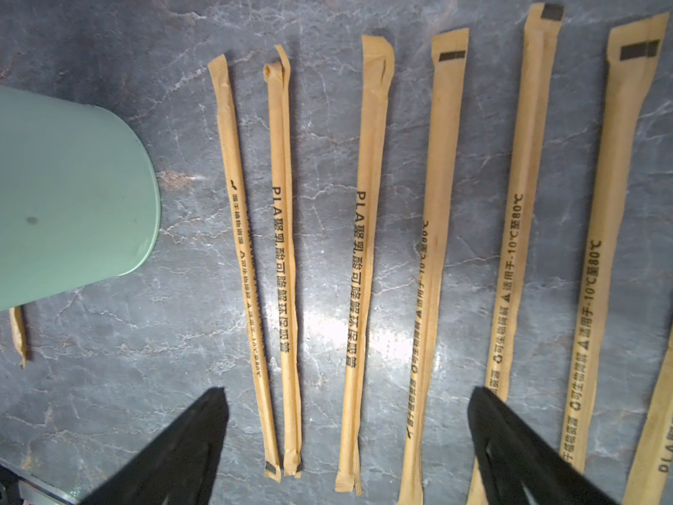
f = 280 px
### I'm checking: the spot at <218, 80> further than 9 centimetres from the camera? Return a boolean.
true

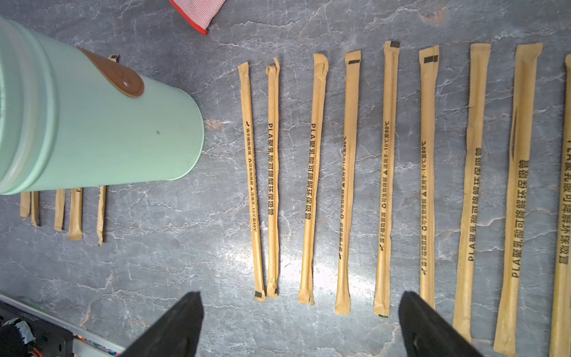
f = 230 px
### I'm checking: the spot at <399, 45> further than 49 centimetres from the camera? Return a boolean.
false

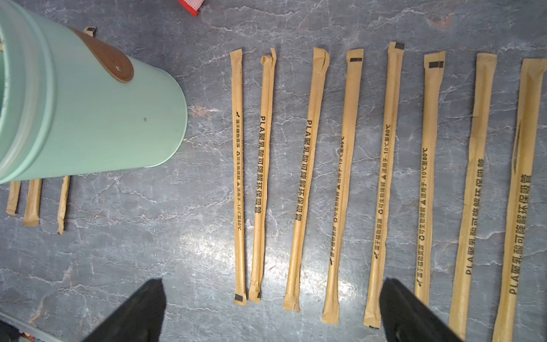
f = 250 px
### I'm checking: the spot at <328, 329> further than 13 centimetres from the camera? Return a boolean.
true

